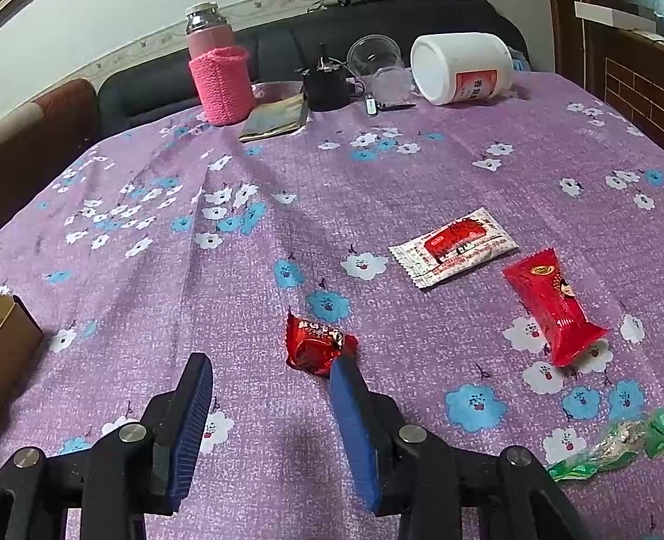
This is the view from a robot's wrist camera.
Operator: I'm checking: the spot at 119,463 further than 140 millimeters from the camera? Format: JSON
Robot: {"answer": false}
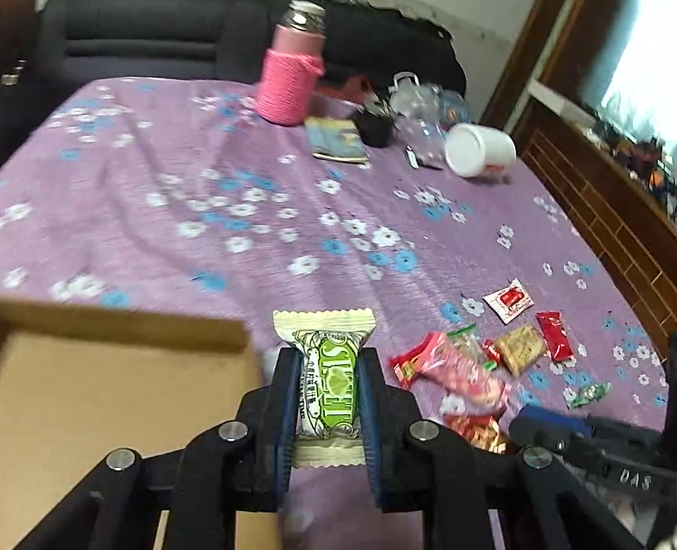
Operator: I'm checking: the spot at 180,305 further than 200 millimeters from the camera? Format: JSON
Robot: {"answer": true}
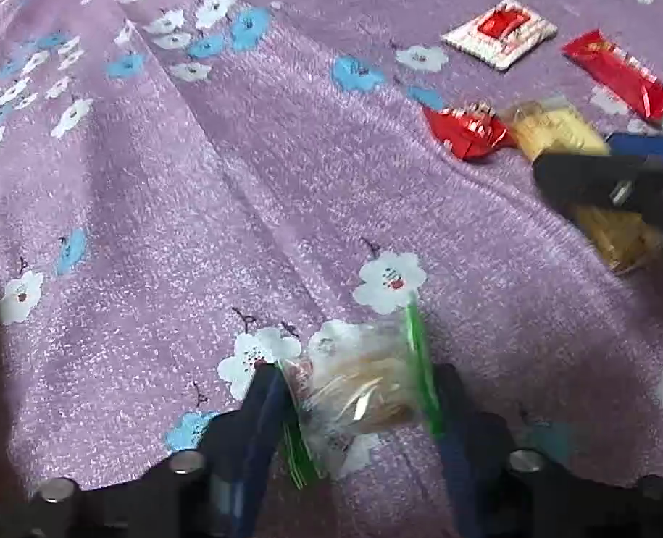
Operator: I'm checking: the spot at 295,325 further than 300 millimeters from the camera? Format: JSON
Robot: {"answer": false}
